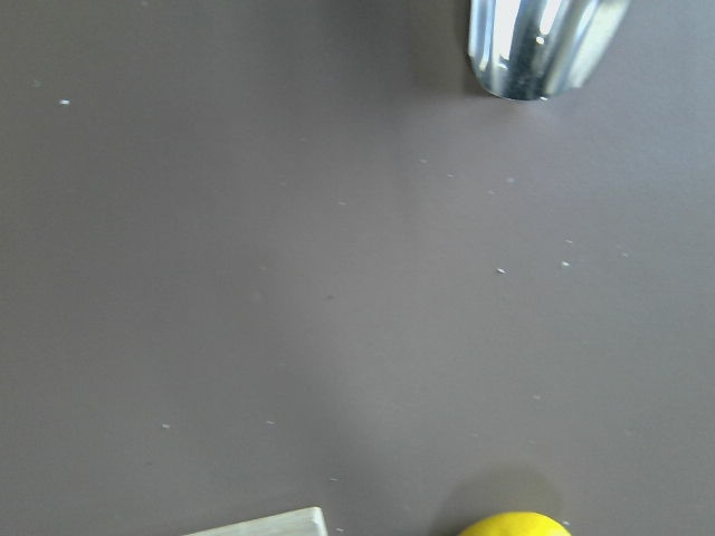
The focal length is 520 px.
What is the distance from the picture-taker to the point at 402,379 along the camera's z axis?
32.8cm

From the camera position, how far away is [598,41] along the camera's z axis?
27.8cm

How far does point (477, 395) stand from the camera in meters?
0.33

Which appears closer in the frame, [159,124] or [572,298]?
[159,124]

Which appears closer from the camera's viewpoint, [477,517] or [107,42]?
[107,42]

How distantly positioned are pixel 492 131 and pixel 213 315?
201 mm

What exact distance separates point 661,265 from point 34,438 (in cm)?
40.9

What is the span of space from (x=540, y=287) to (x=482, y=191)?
0.232 feet

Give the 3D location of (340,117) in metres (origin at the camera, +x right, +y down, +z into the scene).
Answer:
(-0.011, -0.087, 0.302)

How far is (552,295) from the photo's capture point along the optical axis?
32.3 centimetres

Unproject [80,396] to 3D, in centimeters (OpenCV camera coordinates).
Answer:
(-17.3, 8.2, 32.2)

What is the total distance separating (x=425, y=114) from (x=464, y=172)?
0.04 m

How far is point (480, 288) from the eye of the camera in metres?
0.32

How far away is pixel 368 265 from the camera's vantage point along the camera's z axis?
1.036 feet

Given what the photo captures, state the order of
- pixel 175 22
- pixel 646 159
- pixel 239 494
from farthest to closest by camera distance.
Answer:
1. pixel 239 494
2. pixel 646 159
3. pixel 175 22

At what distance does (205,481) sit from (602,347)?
0.27 meters

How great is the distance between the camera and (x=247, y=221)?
0.31 m

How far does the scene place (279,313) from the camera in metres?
0.32

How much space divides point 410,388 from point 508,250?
10.6 centimetres

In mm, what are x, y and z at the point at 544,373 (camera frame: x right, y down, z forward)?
(119, 69, 331)

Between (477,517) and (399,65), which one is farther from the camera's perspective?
(477,517)

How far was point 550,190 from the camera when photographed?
12.31 inches

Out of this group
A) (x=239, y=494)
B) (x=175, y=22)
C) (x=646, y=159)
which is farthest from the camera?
(x=239, y=494)
